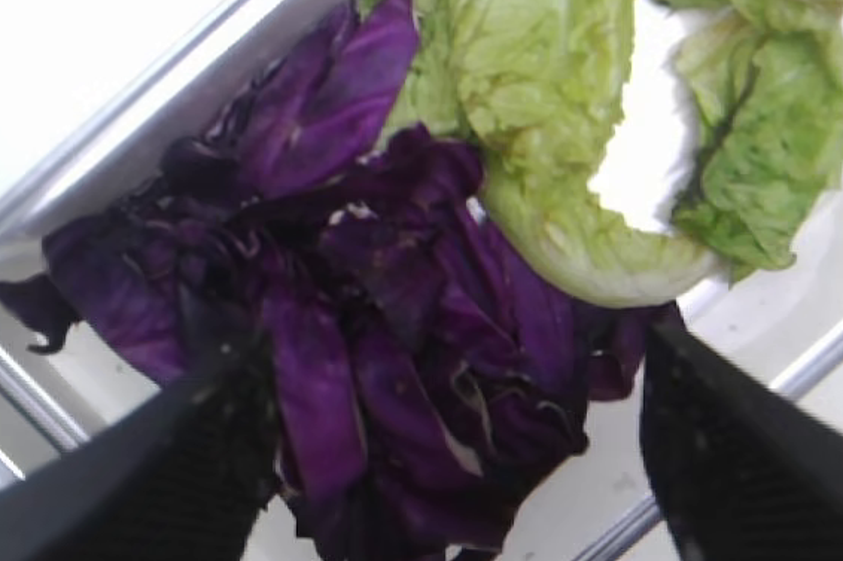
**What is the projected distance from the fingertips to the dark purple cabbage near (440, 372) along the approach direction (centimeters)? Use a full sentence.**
The remaining forward travel before the fingers are even with the dark purple cabbage near (440, 372) is 5.2 cm.

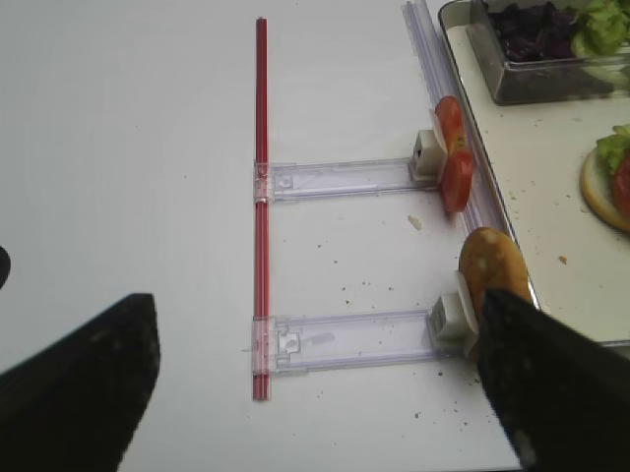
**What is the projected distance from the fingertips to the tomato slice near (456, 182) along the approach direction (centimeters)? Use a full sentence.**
The remaining forward travel before the fingers are even with the tomato slice near (456, 182) is 23.1 cm.

